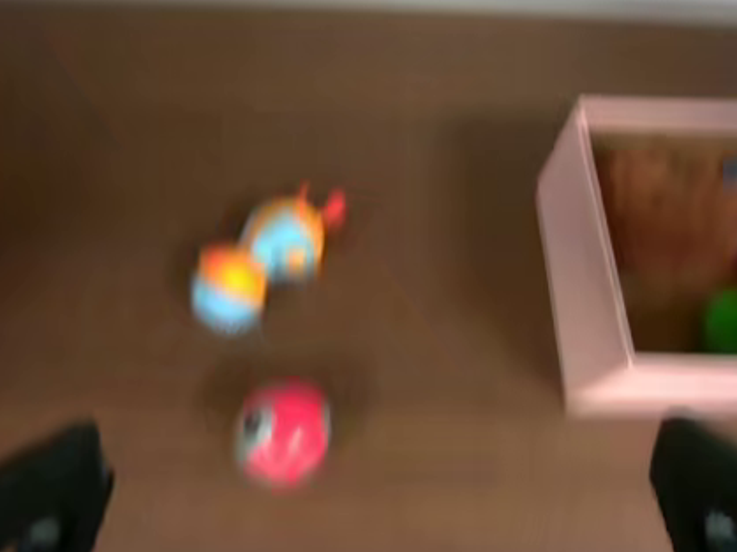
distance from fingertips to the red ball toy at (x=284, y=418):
26 cm
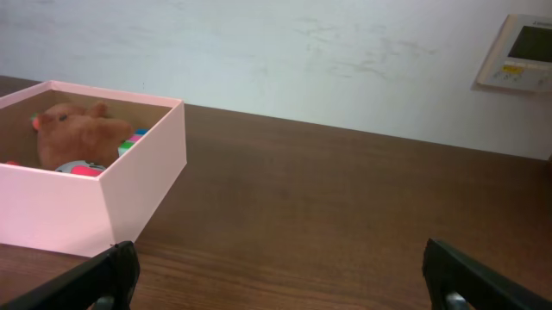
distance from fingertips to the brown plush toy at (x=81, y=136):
33 cm
